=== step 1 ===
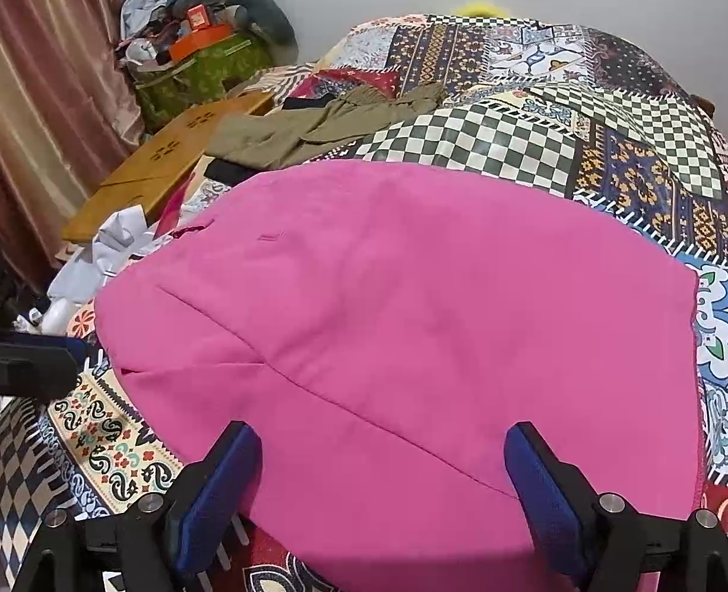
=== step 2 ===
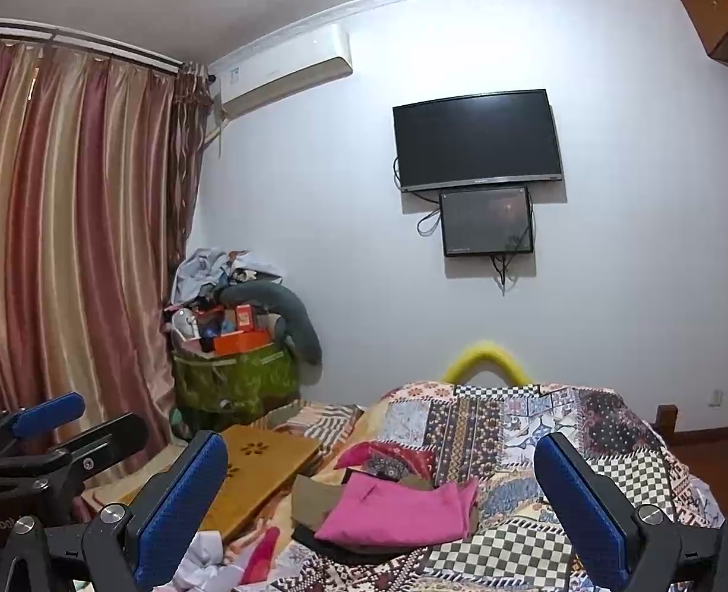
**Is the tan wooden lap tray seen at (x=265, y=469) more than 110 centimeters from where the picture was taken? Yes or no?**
no

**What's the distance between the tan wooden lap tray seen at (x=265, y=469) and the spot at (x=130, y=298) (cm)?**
136.3 centimeters

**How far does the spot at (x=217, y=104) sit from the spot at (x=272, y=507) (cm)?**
238.6 centimeters

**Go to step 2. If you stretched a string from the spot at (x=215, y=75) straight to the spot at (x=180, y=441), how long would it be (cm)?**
228.5 centimeters

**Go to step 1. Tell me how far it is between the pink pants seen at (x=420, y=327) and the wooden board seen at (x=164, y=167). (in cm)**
69.8 centimeters

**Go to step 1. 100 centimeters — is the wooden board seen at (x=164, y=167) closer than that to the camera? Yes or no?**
yes

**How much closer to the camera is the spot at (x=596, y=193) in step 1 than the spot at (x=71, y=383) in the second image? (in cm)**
95.5 centimeters

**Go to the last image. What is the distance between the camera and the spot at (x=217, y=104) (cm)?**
210.0 centimeters

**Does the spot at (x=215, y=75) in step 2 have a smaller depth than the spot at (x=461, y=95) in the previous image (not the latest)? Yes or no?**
no

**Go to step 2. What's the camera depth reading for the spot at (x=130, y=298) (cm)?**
165.8 centimeters

